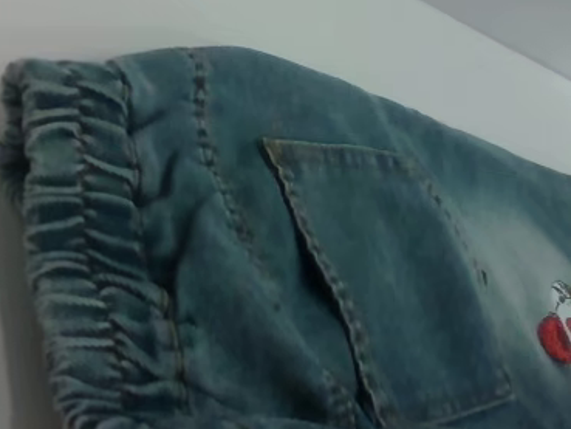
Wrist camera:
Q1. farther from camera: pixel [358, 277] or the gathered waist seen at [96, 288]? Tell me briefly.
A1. For pixel [358, 277] versus the gathered waist seen at [96, 288], the deeper object is pixel [358, 277].

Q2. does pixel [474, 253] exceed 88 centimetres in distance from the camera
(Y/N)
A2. N

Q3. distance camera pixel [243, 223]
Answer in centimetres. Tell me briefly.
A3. Along the camera's viewing axis, pixel [243, 223] is 36.2 centimetres out.

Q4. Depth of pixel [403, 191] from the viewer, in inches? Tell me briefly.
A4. Along the camera's viewing axis, pixel [403, 191] is 17.8 inches out.

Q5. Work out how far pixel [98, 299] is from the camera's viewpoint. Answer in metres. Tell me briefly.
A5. In camera coordinates, pixel [98, 299] has a depth of 0.282 metres.

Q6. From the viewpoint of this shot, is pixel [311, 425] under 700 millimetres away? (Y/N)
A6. Y

